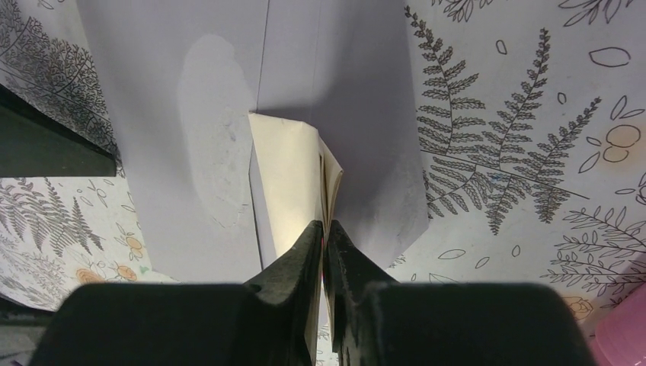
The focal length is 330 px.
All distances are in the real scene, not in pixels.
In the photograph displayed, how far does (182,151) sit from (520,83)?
15.1 cm

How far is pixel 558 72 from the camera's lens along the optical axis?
0.10m

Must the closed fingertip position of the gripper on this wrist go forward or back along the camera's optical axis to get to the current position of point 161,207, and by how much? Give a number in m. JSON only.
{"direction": "forward", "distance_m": 0.049}

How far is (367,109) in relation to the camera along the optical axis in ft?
0.42

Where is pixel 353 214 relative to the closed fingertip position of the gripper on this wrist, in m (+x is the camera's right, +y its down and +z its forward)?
(0.014, -0.005, 0.007)

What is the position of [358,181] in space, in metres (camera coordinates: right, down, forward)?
(0.014, -0.003, 0.145)

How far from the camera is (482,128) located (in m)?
0.12

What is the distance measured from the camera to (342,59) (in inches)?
4.73

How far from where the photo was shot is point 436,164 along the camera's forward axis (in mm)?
130

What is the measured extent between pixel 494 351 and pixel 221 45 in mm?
137

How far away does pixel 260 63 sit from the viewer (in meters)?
0.13

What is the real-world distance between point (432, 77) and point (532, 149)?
4.4 centimetres

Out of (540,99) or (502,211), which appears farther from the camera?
(502,211)

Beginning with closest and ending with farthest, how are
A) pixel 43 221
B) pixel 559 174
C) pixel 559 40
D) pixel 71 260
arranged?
pixel 559 40, pixel 559 174, pixel 43 221, pixel 71 260

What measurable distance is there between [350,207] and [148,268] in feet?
0.57

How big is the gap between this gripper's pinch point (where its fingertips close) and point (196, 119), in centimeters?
7.9

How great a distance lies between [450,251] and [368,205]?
0.04m

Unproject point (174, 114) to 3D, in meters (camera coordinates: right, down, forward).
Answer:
(-0.073, -0.035, 0.158)

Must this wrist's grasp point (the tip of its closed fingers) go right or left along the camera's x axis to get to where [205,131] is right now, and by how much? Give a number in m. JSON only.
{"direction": "left", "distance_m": 0.057}

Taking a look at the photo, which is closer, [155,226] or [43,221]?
[155,226]

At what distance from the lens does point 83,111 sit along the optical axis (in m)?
0.18

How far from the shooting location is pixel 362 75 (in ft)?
0.40

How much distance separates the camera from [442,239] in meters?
0.15

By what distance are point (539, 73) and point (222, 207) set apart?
0.506 ft

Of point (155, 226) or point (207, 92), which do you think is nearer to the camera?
point (207, 92)

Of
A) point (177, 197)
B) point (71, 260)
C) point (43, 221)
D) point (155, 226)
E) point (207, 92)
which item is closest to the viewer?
point (207, 92)

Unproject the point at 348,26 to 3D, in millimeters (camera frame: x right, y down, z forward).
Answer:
(8, -55, 113)
